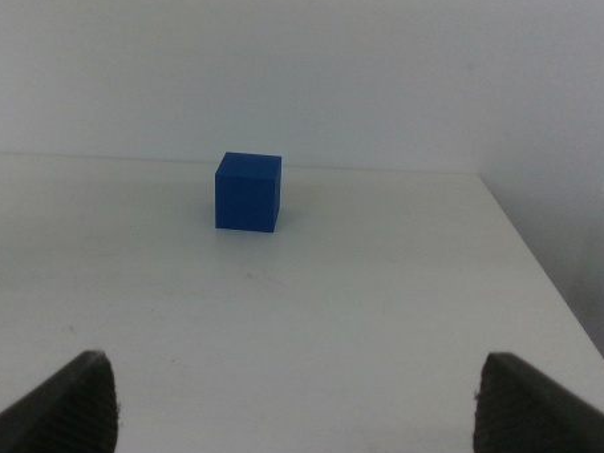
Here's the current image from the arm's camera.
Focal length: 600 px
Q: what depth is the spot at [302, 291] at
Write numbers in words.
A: forty-four centimetres
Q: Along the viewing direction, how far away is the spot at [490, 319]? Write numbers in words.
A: forty-two centimetres
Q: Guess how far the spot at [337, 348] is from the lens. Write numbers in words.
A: thirty-eight centimetres
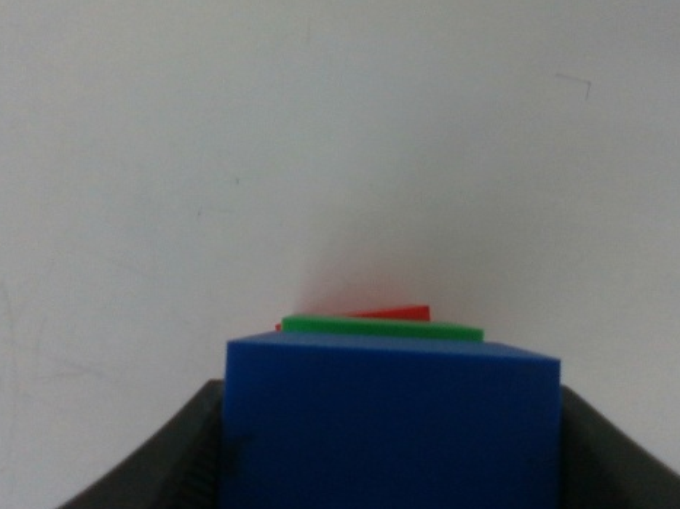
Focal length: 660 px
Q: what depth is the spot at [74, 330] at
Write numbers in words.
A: twenty-five centimetres
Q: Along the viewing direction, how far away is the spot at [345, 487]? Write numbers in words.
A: ten centimetres
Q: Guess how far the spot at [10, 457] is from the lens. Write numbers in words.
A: twenty-five centimetres
